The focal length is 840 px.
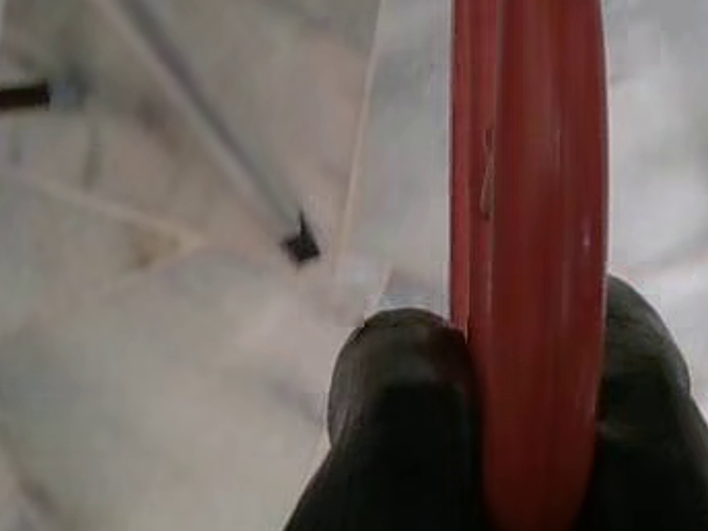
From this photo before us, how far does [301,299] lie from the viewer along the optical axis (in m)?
0.702

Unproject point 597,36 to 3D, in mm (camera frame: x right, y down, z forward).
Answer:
(17, -16, 59)

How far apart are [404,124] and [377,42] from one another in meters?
0.070

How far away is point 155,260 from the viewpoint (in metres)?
0.726

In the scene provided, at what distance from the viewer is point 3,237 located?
0.758m

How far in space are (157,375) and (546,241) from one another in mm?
699

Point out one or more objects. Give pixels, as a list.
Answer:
- red hanger (534, 110)

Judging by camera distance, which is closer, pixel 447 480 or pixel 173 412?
pixel 447 480

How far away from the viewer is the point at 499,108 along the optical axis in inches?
2.39

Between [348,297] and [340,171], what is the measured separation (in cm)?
10.2

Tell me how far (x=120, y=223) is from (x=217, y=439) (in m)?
0.198

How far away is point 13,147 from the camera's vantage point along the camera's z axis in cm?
75.6

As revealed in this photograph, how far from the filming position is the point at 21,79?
0.756m

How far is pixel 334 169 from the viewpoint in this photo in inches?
27.40

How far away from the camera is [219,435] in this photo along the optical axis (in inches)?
28.22

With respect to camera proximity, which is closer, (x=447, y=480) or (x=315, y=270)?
(x=447, y=480)

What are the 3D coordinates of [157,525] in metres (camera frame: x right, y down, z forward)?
(-0.165, 0.221, 0.729)

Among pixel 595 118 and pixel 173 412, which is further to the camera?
pixel 173 412
